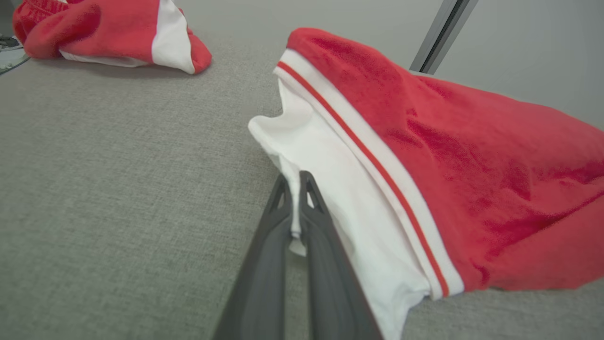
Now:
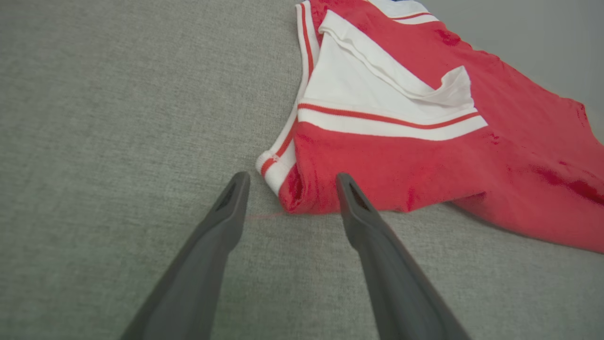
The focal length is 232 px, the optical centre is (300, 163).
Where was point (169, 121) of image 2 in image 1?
[257, 171]
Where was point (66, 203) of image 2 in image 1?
[181, 235]
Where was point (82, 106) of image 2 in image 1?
[194, 161]
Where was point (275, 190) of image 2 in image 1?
moved
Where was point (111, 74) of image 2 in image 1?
[214, 138]
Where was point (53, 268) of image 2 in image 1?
[167, 290]
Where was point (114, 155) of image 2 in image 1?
[217, 197]
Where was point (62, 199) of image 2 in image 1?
[178, 231]
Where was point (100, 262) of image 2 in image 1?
[205, 286]
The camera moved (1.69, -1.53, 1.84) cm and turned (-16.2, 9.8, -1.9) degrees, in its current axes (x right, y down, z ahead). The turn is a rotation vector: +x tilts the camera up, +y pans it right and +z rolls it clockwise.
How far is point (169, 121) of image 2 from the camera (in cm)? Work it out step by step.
In image 1: (257, 171)
Lens distortion: small
With the camera's turn undone = (257, 171) rotated by (16.2, -9.8, 1.9) degrees = (213, 100)
Disparity in x = 213 - 169 = 44 px
Pixels from centre = 213 - 300 = -87 px
Depth = (focal length × move right - pixels from centre × move ahead) / disparity = (232 × 1.69 - (-87) × 1.84) / 44 = (392.08 - (-160.08)) / 44 = 552.16 / 44 = 12.5 cm
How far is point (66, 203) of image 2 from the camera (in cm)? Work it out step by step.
In image 1: (181, 235)
Lens distortion: too large to triangulate
Depth ≈ 9.4 cm
